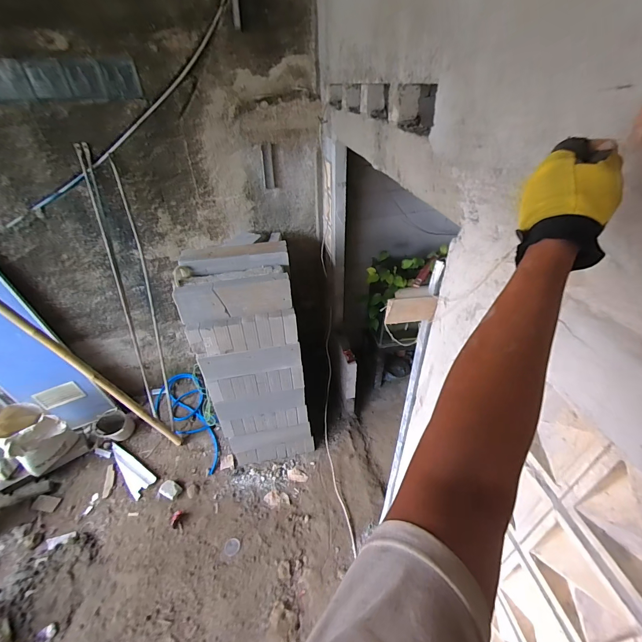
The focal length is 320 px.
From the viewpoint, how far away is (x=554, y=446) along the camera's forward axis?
610 mm

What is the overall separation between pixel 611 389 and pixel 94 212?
8.680ft

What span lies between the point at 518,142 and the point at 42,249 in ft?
8.569

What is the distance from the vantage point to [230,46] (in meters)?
1.870

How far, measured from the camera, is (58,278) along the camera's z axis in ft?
7.577

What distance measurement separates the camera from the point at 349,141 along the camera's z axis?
5.677 feet

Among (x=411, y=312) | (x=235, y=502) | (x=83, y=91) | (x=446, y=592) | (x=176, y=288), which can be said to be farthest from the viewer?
(x=235, y=502)

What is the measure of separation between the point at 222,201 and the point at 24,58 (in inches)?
45.79

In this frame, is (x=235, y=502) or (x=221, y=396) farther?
(x=235, y=502)

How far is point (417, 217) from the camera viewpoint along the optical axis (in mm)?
2648

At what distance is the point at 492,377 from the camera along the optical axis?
25.5cm

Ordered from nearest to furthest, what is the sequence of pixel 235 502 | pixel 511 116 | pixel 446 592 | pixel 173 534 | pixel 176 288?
1. pixel 446 592
2. pixel 511 116
3. pixel 176 288
4. pixel 173 534
5. pixel 235 502

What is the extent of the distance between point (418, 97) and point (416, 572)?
1.261 metres

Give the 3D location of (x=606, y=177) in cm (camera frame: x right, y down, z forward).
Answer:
(26.7, -13.5, 30.1)

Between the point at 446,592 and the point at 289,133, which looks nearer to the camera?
the point at 446,592

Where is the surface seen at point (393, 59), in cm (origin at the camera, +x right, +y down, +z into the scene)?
(22.9, -82.8, 101.7)

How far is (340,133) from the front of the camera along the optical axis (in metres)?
1.860

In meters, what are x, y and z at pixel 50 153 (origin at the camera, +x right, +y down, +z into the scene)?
(-1.582, -0.977, 1.878)

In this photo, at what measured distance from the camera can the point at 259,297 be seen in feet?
5.798

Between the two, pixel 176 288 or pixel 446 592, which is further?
pixel 176 288

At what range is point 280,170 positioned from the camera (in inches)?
93.86

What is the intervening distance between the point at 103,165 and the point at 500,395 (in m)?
2.464

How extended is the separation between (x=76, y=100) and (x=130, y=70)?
0.348 m
